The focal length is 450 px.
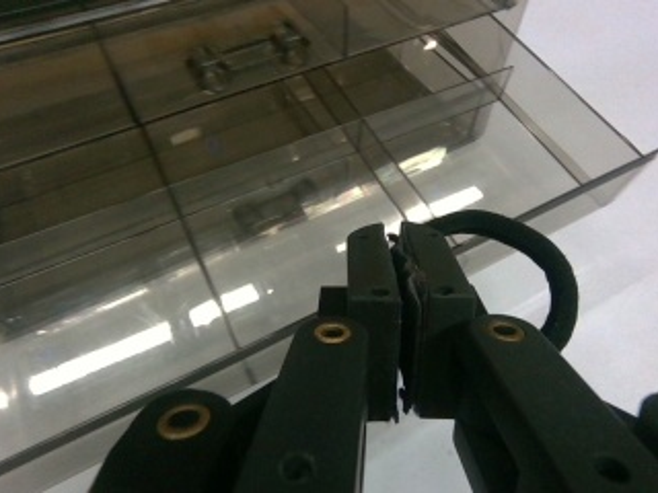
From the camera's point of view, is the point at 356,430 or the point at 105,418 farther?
the point at 105,418

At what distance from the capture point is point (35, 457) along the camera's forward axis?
0.097 m

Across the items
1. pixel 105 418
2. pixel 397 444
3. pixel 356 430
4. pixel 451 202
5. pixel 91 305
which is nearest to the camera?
pixel 356 430

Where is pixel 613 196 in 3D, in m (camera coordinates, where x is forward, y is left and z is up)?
(0.163, -0.108, 0.019)

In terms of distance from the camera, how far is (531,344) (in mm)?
68

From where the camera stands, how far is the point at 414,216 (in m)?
0.206

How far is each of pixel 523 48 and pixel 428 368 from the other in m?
0.149

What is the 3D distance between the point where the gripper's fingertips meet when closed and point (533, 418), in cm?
6.2

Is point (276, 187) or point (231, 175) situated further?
point (276, 187)

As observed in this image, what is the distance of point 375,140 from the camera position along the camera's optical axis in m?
0.183

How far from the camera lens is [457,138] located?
223mm

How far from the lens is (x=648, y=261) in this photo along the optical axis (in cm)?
19.1

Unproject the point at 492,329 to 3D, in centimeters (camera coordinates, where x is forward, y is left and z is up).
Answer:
(7.2, -2.7, -1.4)

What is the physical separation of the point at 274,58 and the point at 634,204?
0.185 m

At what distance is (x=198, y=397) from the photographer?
0.204ft

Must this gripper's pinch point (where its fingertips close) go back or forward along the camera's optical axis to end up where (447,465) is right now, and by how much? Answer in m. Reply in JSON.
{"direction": "forward", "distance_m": 0.035}

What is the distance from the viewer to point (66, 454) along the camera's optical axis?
105 millimetres

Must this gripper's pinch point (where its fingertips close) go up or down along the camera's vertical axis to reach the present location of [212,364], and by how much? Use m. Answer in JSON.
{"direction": "down", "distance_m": 0.021}

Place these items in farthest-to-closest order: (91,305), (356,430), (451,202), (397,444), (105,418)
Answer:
1. (451,202)
2. (91,305)
3. (397,444)
4. (105,418)
5. (356,430)

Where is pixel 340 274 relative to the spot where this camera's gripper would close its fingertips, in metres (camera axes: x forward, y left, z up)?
(0.076, 0.010, -0.004)

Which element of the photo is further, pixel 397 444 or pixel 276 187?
pixel 276 187

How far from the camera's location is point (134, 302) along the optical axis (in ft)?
0.604

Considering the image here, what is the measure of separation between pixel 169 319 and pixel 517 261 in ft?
0.484

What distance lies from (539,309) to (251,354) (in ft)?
0.414

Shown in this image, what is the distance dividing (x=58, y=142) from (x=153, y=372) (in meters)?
0.087

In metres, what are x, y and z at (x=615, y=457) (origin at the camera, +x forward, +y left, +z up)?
(0.047, -0.031, -0.023)

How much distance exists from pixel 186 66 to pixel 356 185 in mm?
103
